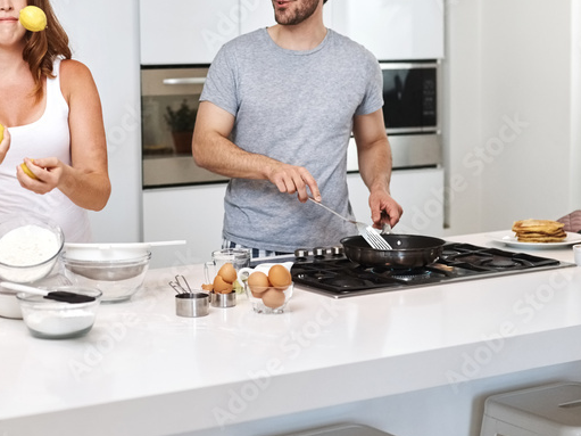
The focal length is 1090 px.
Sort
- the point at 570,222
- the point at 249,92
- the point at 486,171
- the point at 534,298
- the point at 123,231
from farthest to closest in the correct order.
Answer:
the point at 486,171
the point at 123,231
the point at 570,222
the point at 249,92
the point at 534,298

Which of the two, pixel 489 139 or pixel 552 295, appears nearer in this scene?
pixel 552 295

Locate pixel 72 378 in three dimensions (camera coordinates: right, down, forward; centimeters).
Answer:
(-32, 24, 161)

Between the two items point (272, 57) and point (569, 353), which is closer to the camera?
point (569, 353)

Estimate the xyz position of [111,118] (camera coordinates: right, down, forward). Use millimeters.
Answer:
(-692, -383, 4184)

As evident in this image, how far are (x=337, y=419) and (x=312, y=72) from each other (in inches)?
40.4

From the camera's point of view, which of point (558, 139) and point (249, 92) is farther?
point (558, 139)

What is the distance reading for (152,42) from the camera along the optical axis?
4230mm

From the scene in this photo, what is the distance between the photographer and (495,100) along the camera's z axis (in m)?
4.94

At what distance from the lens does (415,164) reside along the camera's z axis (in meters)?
4.92

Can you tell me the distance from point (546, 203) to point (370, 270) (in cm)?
250

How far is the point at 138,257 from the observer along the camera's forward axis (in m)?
2.09

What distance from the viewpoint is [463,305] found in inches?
84.4

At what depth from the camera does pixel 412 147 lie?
4903 millimetres

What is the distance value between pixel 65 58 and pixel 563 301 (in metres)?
1.20

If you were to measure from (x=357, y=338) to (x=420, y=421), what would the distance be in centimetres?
55

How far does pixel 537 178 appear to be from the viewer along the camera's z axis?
4.78 meters

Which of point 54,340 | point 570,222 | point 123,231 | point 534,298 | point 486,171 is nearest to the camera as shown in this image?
point 54,340

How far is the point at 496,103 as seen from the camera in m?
4.93

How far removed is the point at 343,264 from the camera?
2.51m

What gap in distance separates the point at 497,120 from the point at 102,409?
3690 millimetres

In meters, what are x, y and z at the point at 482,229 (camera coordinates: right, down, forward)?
(0.87, 0.05, 5.05)

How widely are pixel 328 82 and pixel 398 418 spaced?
96 cm
